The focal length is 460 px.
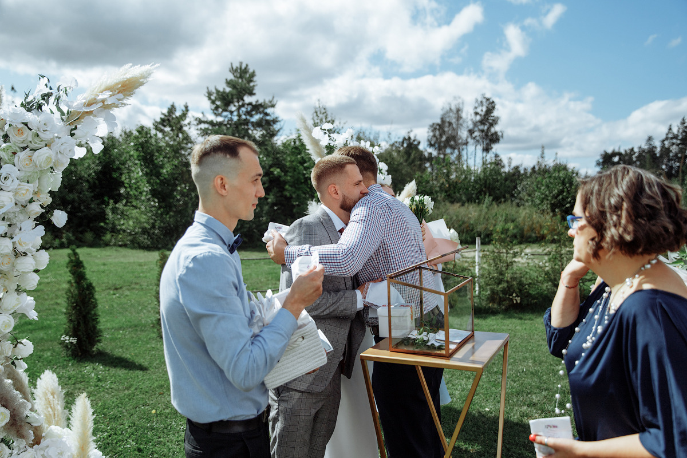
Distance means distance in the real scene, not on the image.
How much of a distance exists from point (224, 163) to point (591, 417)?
1756 millimetres

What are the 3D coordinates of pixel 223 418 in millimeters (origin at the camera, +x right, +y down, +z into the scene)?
(-456, 721, 1754)

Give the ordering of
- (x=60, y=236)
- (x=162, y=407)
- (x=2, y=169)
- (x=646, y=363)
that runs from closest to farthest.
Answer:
1. (x=646, y=363)
2. (x=2, y=169)
3. (x=162, y=407)
4. (x=60, y=236)

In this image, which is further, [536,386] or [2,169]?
[536,386]

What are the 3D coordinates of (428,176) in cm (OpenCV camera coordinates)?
(457, -281, 2481)

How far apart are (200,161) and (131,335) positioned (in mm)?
6846

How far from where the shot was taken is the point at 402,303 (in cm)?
264

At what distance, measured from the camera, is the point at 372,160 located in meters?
3.25

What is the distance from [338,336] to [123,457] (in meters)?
2.50

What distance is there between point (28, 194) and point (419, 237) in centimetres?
217

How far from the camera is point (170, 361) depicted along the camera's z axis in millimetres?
1800

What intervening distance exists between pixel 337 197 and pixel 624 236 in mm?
1734

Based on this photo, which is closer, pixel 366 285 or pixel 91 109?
pixel 91 109

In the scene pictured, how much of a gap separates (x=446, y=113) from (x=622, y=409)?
3784 centimetres

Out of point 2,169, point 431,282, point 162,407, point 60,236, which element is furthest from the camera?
point 60,236

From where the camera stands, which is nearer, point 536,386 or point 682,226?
point 682,226

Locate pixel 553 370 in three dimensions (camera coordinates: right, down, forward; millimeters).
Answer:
(2728, 1830, 5988)

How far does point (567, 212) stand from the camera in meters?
20.0

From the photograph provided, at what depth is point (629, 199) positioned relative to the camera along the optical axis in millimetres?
1652

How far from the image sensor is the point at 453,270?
8.68 metres

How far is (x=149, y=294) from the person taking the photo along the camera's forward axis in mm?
10703

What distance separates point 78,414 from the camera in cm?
215

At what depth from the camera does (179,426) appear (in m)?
4.54
